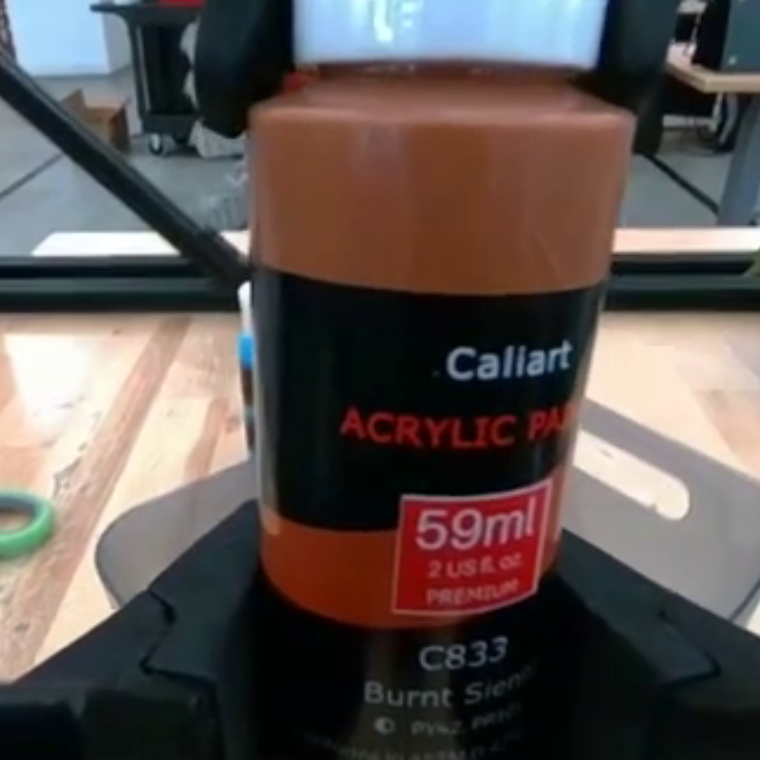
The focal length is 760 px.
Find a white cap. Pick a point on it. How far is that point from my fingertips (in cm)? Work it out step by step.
Where the fingertips would meet: pixel (372, 525), depth ≈ 10.9 cm
White cap: pixel (375, 15), depth ≈ 6.1 cm
Forward = object depth − fingertip depth = 6.1 − 10.9 = -4.8 cm
Right of the fingertips ≈ -0.4 cm
Down from the fingertips ≈ -4.9 cm
Total distance = √(forward² + right² + down²) = √((-4.8)² + (-0.4)² + (-4.9)²) = 6.9 cm
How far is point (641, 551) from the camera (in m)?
0.296
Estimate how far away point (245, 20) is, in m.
0.066
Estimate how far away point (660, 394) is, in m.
0.458
